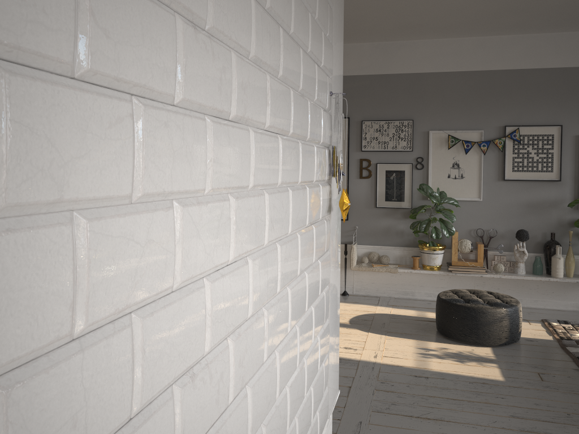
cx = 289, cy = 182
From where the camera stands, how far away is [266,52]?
99 cm

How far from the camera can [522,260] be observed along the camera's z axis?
535cm

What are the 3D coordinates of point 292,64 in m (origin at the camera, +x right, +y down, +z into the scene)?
(0.01, -0.28, 1.18)

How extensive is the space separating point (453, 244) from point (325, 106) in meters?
4.30

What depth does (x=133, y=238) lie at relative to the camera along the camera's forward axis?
54 cm

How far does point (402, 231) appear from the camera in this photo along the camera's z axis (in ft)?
19.2

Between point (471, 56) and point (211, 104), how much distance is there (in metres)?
5.51

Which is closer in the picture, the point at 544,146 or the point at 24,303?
the point at 24,303

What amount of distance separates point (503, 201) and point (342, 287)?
209 centimetres

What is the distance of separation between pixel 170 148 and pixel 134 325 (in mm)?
211

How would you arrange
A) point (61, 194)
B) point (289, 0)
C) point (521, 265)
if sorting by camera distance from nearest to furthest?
1. point (61, 194)
2. point (289, 0)
3. point (521, 265)

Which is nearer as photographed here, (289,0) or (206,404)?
(206,404)

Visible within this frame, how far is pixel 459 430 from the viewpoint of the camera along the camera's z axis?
112 inches

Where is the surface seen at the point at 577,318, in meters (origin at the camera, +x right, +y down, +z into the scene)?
(2.94, 1.38, 5.10)

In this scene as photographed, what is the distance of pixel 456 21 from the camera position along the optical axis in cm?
504

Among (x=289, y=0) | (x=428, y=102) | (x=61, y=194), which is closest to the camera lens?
(x=61, y=194)

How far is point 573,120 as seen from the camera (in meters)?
5.38

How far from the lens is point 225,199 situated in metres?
0.80

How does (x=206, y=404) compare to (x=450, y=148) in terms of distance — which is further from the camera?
(x=450, y=148)

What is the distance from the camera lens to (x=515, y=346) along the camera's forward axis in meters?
4.25

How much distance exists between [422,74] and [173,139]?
554 centimetres

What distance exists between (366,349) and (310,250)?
302 cm

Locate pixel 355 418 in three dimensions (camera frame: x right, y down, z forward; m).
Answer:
(0.39, 1.41, 2.98)
